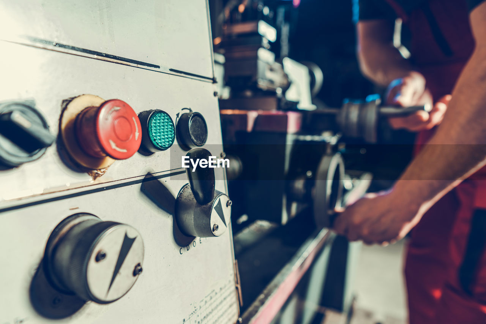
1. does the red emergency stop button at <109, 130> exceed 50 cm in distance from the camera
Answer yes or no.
no
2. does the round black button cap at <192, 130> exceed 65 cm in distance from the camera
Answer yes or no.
no
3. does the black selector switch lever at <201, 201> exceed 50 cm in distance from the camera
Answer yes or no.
no
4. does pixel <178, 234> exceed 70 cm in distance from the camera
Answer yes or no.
no
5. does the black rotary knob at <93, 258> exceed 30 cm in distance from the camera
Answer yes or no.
no
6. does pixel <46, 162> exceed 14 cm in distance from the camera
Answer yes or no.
yes
